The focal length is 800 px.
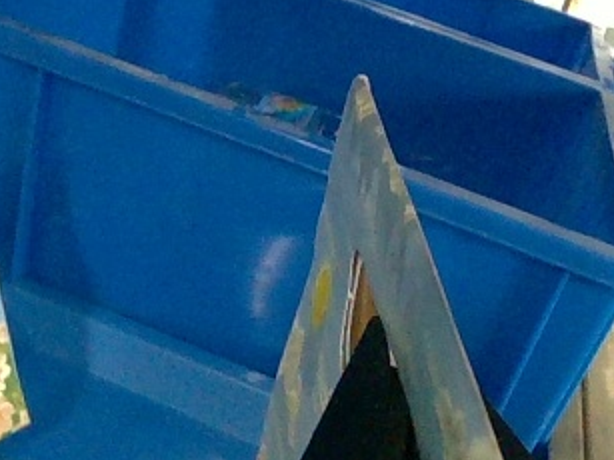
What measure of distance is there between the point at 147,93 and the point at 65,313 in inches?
5.95

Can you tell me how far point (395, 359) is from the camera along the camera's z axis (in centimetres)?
8.4

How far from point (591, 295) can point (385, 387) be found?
0.34 m

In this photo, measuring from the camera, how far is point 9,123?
1.445ft

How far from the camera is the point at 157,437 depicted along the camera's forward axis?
449 millimetres

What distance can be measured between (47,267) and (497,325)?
261 millimetres

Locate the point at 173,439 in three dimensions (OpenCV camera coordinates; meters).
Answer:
(-0.072, 0.113, 0.450)

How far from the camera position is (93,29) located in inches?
28.17

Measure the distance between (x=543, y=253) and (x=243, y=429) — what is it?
19.4cm

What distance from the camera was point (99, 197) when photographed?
1.462 ft

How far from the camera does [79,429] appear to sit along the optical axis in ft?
1.45

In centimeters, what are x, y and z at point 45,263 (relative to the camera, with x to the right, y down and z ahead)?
(-15.3, 1.8, 47.9)

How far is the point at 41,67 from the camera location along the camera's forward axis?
411 millimetres

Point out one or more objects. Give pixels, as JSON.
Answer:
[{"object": "large blue bin", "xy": [271, 25]}]

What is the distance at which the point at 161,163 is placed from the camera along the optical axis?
1.385 feet
